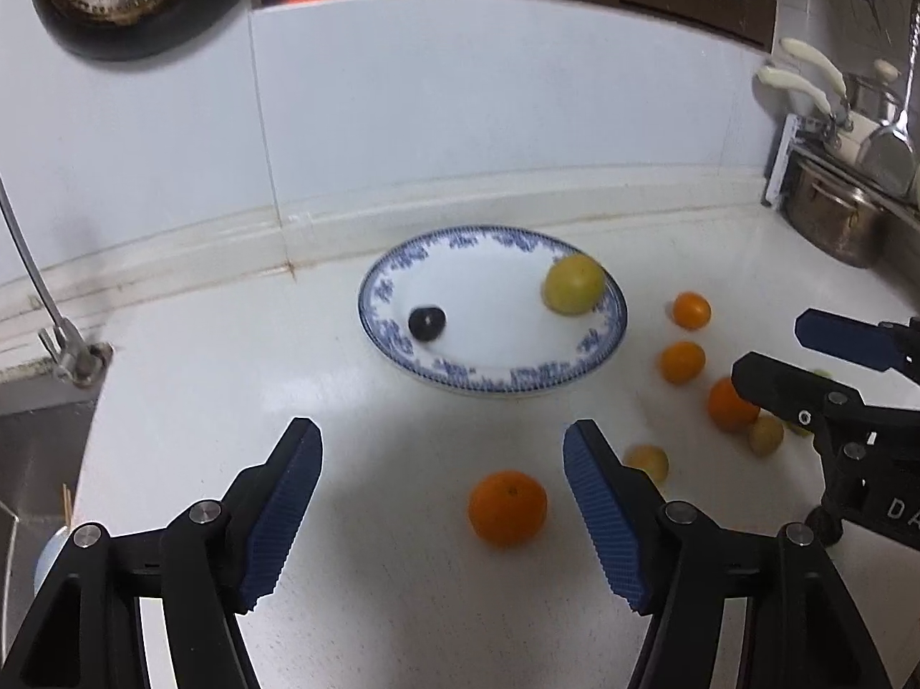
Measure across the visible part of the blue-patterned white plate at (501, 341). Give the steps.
Physical size ≈ 21.5 cm
Edge pixels: (358, 301), (626, 317)
Size in the image = √((626 - 358)² + (317 - 301)²) = 268 px
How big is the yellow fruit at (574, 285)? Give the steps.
Physical size ≈ 5.1 cm
Edge pixels: (560, 314), (589, 256)
Size in the image = √((589 - 560)² + (314 - 256)²) = 65 px
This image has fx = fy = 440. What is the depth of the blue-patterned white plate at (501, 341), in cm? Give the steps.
Distance from the camera = focal length · physical size / size in the image = 440 · 21.5 / 268 = 35.3 cm
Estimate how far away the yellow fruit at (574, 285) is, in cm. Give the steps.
Distance from the camera = focal length · physical size / size in the image = 440 · 5.1 / 65 = 34.5 cm
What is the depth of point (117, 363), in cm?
30.9
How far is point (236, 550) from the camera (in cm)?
6.6
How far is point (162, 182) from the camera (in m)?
0.33
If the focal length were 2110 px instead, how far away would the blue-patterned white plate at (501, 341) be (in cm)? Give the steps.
Distance from the camera = focal length · physical size / size in the image = 2110 · 21.5 / 268 = 169.3 cm
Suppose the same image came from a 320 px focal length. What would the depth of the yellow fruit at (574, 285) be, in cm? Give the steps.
Distance from the camera = focal length · physical size / size in the image = 320 · 5.1 / 65 = 25.1 cm
